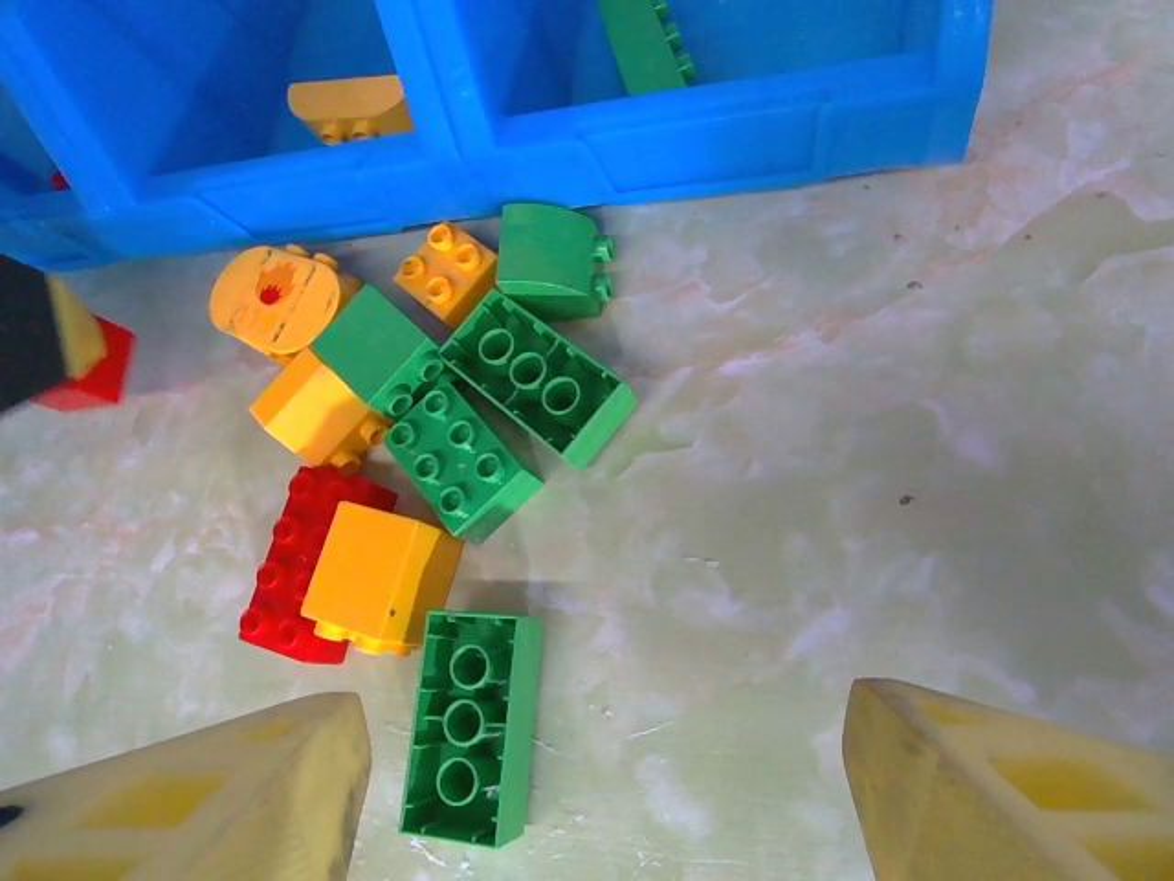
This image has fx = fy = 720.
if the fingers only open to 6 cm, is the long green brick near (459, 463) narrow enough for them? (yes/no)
Yes.
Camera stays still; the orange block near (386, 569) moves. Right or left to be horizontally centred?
right
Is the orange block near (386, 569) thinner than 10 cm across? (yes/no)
Yes.
